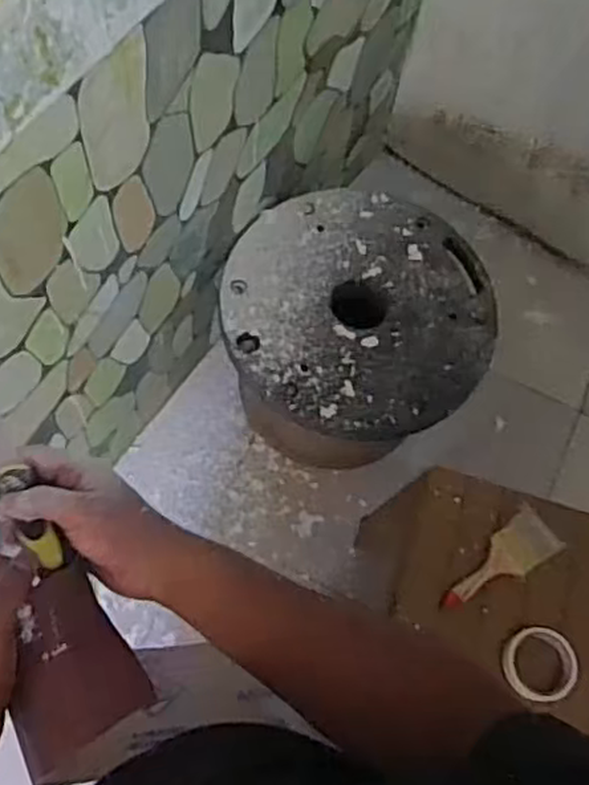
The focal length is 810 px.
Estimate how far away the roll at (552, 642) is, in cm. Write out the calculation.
Edge pixels: (500, 664), (579, 664)
Actual size ≈ 10.7 cm
Apparent size = 579 - 500 = 79 px
Distance = focal length · actual size / apparent size = 810 · 10.7 / 79 = 109.7 cm
